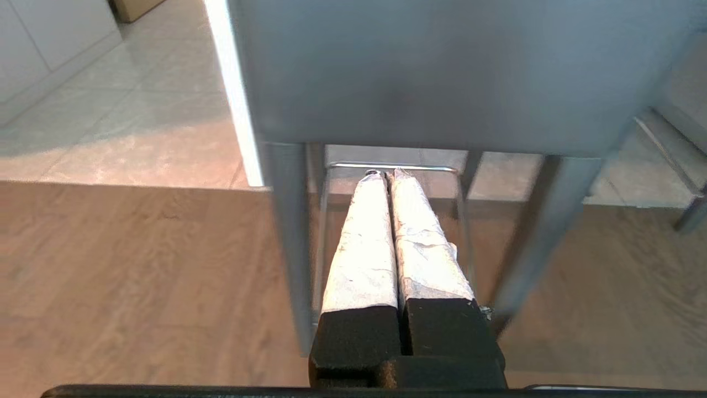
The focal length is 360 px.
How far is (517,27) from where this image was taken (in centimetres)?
28.1

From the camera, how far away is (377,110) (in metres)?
0.34

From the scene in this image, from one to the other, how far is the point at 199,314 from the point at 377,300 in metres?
0.85

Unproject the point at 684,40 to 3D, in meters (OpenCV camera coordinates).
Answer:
(0.258, -0.128, 0.281)

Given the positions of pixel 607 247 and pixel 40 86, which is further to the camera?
pixel 40 86

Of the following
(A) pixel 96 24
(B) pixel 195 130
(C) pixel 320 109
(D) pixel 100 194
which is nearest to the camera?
(C) pixel 320 109

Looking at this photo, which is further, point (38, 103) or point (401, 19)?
point (38, 103)

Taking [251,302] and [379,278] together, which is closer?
[379,278]

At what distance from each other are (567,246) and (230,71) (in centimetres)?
99.5

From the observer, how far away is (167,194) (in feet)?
3.53

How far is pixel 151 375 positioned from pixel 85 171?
0.77m

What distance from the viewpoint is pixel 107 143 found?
4.086 ft

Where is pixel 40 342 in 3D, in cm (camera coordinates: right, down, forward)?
(-67.7, 29.8, 75.5)

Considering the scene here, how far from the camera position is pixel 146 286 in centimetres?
85.6

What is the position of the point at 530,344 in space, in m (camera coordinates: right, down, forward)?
(0.388, 0.313, 0.794)

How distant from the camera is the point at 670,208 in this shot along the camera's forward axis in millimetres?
1100

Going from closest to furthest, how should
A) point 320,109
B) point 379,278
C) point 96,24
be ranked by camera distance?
1. point 379,278
2. point 320,109
3. point 96,24

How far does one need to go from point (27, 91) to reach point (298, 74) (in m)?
1.67

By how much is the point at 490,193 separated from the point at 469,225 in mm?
165

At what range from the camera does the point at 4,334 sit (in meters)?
0.77

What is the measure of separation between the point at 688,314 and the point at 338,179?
3.152ft

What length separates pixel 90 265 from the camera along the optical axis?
891mm

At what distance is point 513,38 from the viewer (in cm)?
28.7
